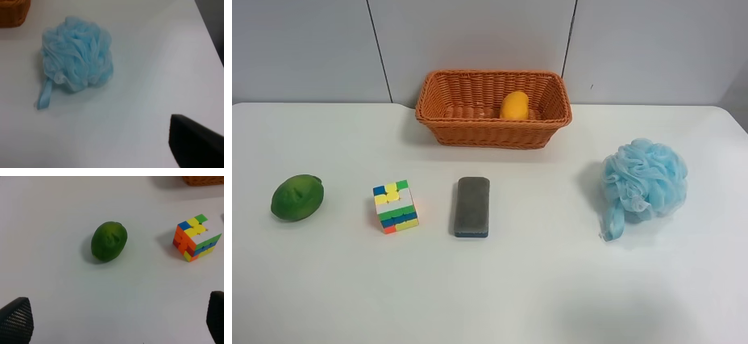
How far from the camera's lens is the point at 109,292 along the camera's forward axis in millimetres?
322

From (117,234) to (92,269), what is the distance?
0.245ft

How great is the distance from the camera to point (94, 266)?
352mm

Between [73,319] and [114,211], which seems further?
[114,211]

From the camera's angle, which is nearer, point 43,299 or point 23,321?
point 23,321

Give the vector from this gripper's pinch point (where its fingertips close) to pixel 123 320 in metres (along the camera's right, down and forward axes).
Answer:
(0.013, 0.053, 0.177)

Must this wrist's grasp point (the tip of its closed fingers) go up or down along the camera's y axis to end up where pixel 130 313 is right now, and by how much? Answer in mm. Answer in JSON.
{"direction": "down", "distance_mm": 44}

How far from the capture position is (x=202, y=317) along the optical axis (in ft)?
0.95

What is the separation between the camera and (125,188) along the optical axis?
18.01 inches

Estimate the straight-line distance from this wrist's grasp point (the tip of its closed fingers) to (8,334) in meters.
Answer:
0.06

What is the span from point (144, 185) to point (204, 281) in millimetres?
249

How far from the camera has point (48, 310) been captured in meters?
0.31

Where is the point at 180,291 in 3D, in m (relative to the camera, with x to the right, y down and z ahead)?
(0.103, 0.044, 0.315)

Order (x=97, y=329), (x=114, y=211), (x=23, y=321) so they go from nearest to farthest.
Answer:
1. (x=23, y=321)
2. (x=97, y=329)
3. (x=114, y=211)

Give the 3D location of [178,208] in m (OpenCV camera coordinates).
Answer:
(0.130, -0.102, 0.412)

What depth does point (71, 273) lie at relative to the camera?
346 millimetres

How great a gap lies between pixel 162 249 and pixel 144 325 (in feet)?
0.44

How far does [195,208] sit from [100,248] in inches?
8.53

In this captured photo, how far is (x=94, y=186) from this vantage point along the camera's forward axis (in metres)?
0.47

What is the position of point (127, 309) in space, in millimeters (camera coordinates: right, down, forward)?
(24, 70, 305)

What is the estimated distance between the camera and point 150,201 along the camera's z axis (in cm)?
42.9

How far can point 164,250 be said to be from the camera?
1.179 feet

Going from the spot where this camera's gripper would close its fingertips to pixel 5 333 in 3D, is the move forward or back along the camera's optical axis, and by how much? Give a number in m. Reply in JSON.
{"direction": "back", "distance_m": 0.027}

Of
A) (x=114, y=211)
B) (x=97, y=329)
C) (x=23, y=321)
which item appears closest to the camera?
(x=23, y=321)

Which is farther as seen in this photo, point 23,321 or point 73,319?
point 73,319

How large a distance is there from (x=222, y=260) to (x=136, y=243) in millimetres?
140

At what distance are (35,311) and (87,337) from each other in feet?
0.29
